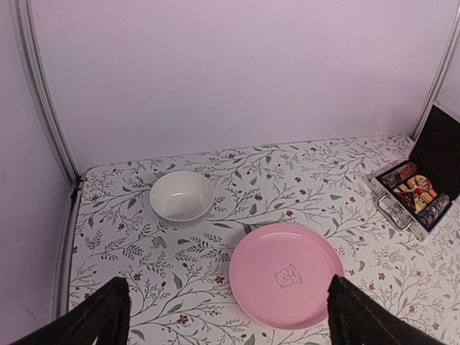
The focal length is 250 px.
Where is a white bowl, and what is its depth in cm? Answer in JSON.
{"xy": [182, 194], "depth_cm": 47.0}
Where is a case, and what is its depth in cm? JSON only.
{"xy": [435, 154], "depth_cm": 50.9}
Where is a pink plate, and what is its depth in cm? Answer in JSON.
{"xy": [283, 265], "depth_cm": 39.3}
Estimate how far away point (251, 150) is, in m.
0.636
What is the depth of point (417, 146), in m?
0.563
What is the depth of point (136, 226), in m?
0.440
